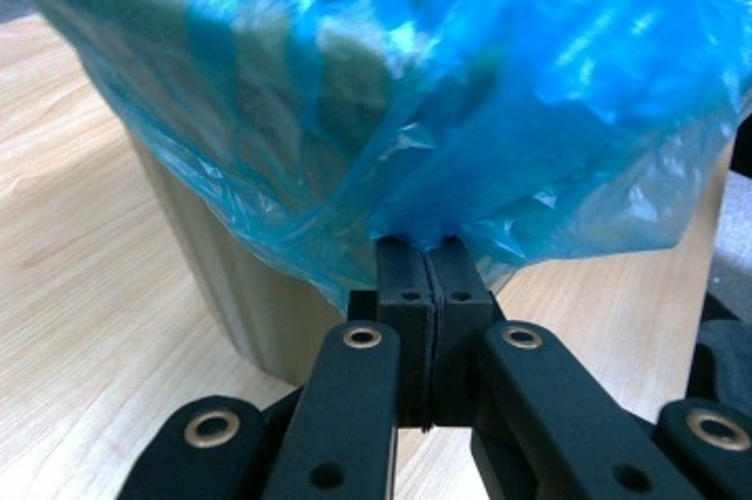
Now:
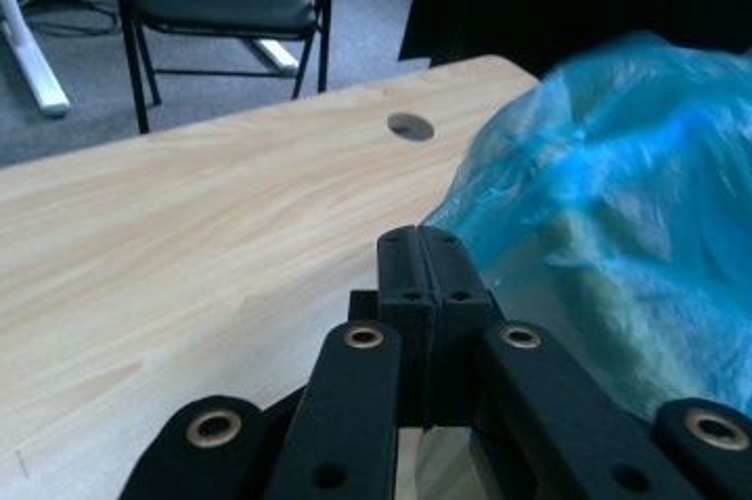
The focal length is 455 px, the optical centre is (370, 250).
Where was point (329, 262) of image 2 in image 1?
[110, 137]
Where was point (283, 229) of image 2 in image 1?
[58, 118]
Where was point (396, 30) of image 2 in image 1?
out of view
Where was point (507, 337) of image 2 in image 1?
on the gripper
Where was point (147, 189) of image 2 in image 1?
out of view
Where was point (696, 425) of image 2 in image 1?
on the gripper
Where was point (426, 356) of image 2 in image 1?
on the gripper
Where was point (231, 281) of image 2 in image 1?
[1, 171]
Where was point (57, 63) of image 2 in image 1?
out of view
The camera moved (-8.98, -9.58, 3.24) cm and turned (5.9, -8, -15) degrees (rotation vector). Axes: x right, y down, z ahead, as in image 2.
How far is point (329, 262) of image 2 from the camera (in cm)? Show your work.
In image 1: (110, 137)
Lens distortion: small
Without the rotation = (110, 137) rotated by (-5.9, 8, 15) degrees = (221, 141)
Shift in y = 141 - 262 = -121 px
Pixels from centre = 141 - 250 = -109 px
Depth = (focal length * move down - pixels from centre * move ahead) / shift = (455 * (-9.58) - (-109) * 3.24) / (-121) = (-4358.9 - (-353.16)) / (-121) = -4005.74 / (-121) = 33.1 cm
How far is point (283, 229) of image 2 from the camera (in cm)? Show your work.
In image 1: (58, 118)
Lens distortion: small
Without the rotation = (58, 118) rotated by (-5.9, 8, 15) degrees = (184, 115)
Shift in y = 115 - 229 = -114 px
Pixels from centre = 115 - 250 = -135 px
Depth = (focal length * move down - pixels from centre * move ahead) / shift = (455 * (-9.58) - (-135) * 3.24) / (-114) = (-4358.9 - (-437.4)) / (-114) = -3921.5 / (-114) = 34.4 cm
